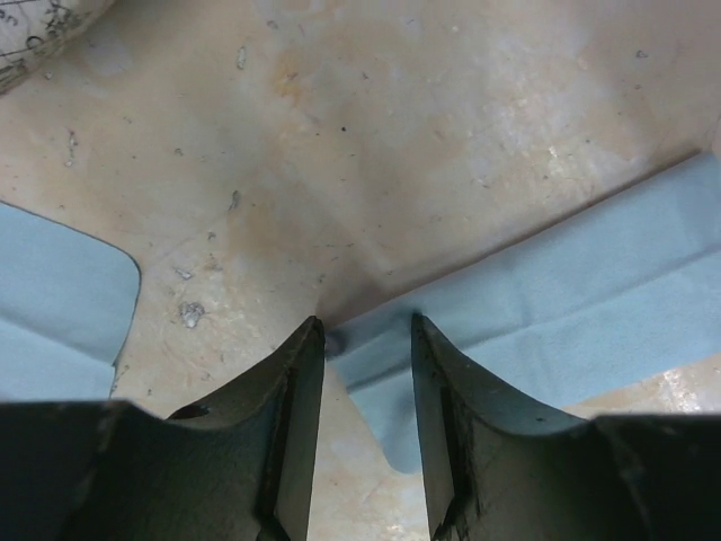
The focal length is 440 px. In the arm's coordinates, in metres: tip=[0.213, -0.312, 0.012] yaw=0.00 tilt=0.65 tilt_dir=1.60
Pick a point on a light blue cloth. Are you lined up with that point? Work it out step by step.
Light blue cloth: pixel (604, 301)
Where the gripper would land if lowered straight down: (369, 325)
Gap right in the picture ≈ 0.080 m
Gap up in the picture ≈ 0.008 m
Picture right, in the arm's axes = (cos(yaw), sin(yaw)) = (cos(0.00), sin(0.00)) = (1.000, 0.000)
Picture up, in the arm's axes = (-sin(yaw), cos(yaw)) = (0.000, 1.000)
Move = gap right × picture right + gap up × picture up = 0.080 × (1.000, 0.000) + 0.008 × (0.000, 1.000) = (0.080, 0.008) m
Goal = tip + move = (0.213, -0.312) + (0.080, 0.008) = (0.293, -0.304) m
Length of the move = √(0.080² + 0.008²) = 0.080 m
Lined up (within 0.02 m)? 0.080 ≥ 0.02, so no
